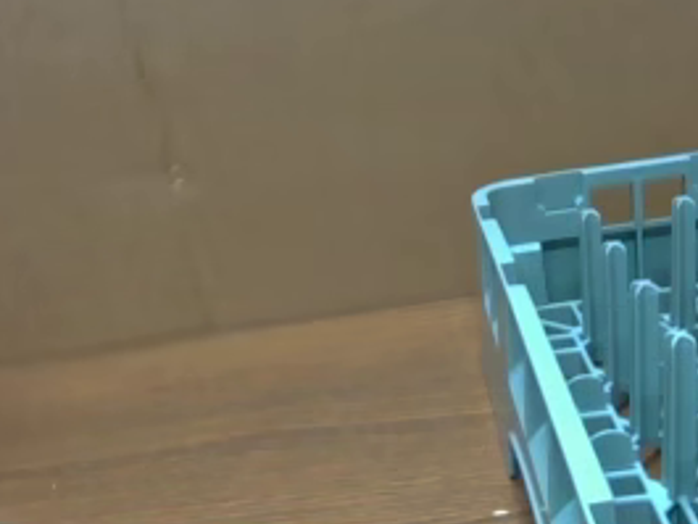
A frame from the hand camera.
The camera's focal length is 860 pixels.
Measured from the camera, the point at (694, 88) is 57.5 cm away.
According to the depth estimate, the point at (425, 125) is 58.9 cm from the camera.
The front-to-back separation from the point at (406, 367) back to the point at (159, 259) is 8.3 cm.
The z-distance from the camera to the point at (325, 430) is 49.1 cm.
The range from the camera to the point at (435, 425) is 47.3 cm.
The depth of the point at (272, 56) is 57.4 cm.
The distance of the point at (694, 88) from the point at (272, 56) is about 28.2 cm.
